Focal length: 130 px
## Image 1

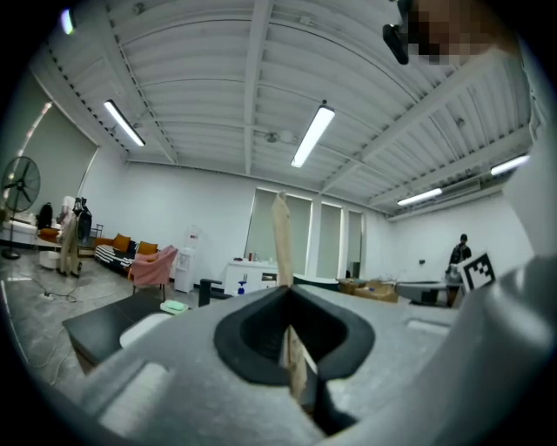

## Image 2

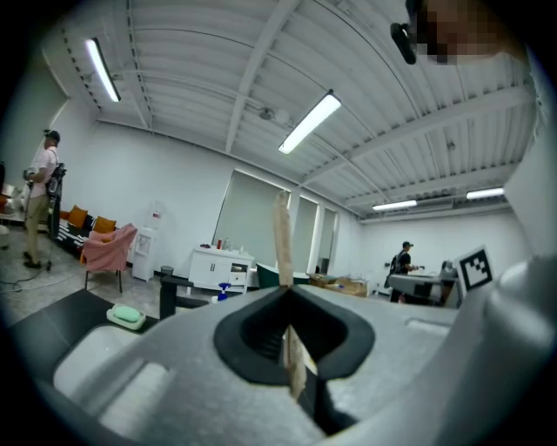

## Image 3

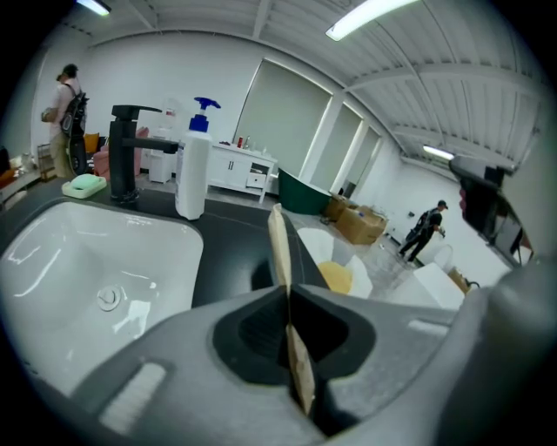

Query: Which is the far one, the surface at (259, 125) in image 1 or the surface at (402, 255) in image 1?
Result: The surface at (402, 255) in image 1.
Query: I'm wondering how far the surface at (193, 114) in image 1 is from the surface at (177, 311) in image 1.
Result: Approximately 2.5 metres.
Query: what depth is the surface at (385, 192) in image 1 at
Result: Approximately 3.0 metres.
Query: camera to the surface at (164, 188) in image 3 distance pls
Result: Approximately 1.5 metres.
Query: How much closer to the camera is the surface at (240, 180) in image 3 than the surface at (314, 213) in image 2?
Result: 1.8 metres.
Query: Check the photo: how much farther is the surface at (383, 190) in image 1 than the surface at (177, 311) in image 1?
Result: Approximately 2.6 metres.
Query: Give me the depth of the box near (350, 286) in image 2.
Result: Approximately 2.3 metres.
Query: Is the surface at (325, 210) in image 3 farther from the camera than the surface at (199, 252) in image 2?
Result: Yes.
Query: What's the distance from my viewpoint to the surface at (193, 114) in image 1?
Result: Approximately 1.4 metres.
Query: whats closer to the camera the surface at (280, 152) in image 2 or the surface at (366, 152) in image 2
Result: The surface at (366, 152) in image 2.
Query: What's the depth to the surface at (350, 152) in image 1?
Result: Approximately 2.0 metres.
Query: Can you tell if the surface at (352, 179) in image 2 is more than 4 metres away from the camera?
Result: No.
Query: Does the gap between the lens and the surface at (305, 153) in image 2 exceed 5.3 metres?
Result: No.
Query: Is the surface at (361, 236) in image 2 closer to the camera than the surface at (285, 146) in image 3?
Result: No.
